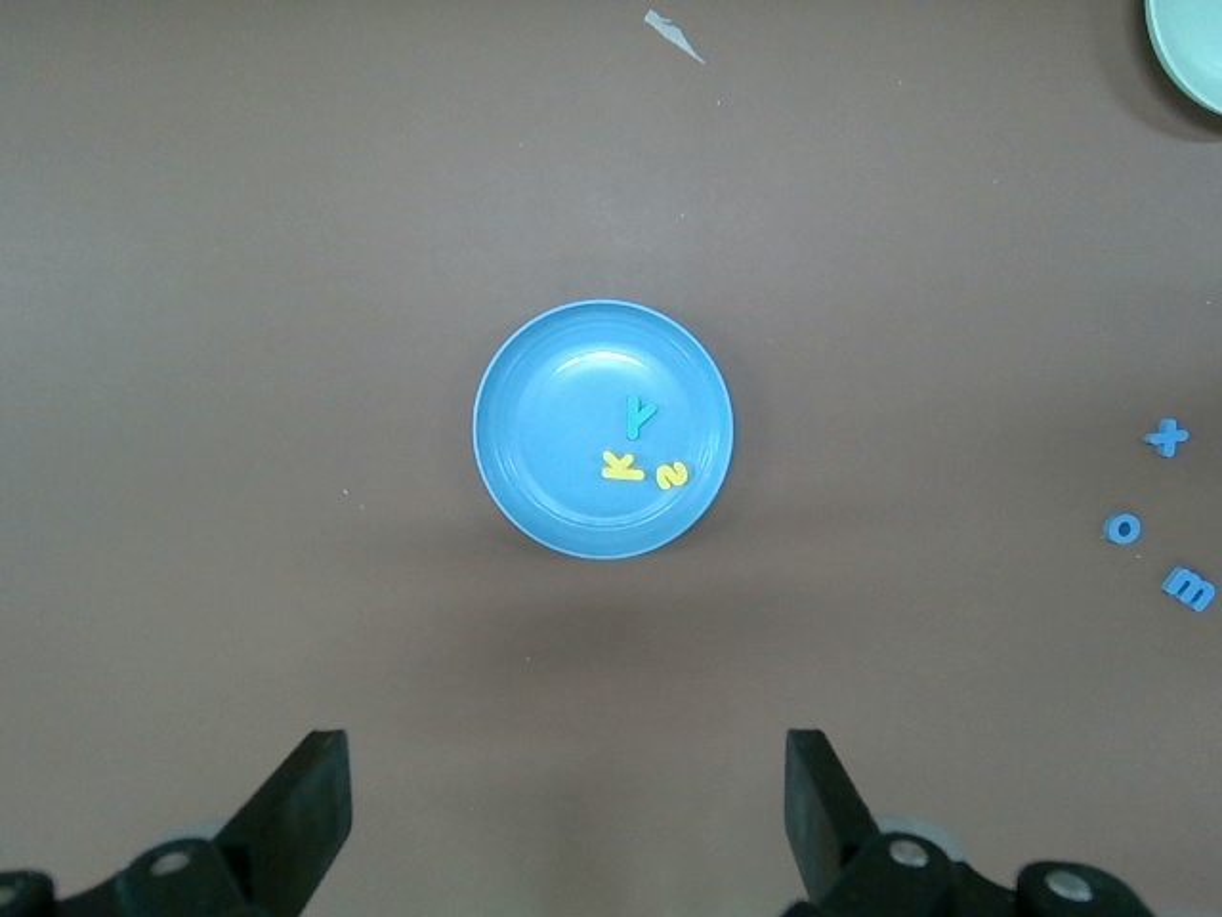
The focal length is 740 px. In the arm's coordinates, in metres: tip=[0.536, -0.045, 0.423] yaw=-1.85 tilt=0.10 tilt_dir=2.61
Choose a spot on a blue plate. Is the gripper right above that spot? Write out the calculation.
Blue plate: pixel (604, 419)
Where the gripper would land: (616, 448)
Error right in the image ≈ -0.009 m
Error up in the image ≈ 0.023 m
Image right, in the arm's axes = (cos(yaw), sin(yaw)) = (cos(-1.85), sin(-1.85)) = (-0.276, -0.961)
Image up, in the arm's axes = (-sin(yaw), cos(yaw)) = (0.961, -0.276)
Move = error right · image right + error up · image up = -0.009 · (-0.276, -0.961) + 0.023 · (0.961, -0.276) = (0.025, 0.002) m
New position = tip + move = (0.536, -0.045) + (0.025, 0.002) = (0.561, -0.043) m
Length of the move = √(0.025² + 0.002²) = 0.025 m
Lined up (within 0.02 m)? 0.025 ≥ 0.02, so no
